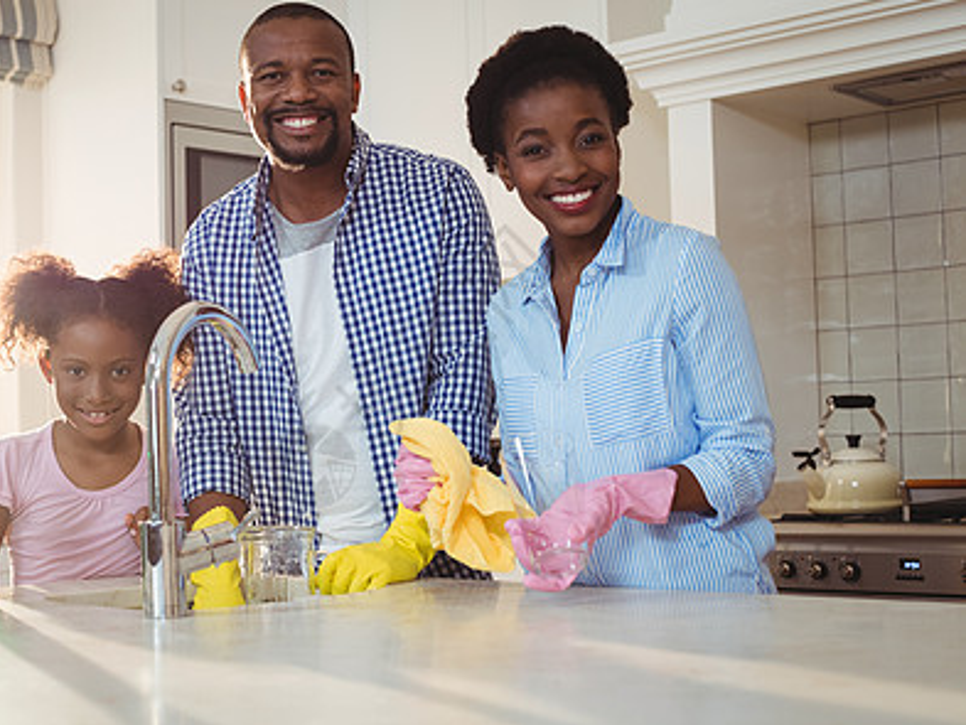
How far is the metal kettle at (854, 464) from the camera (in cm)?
266.6
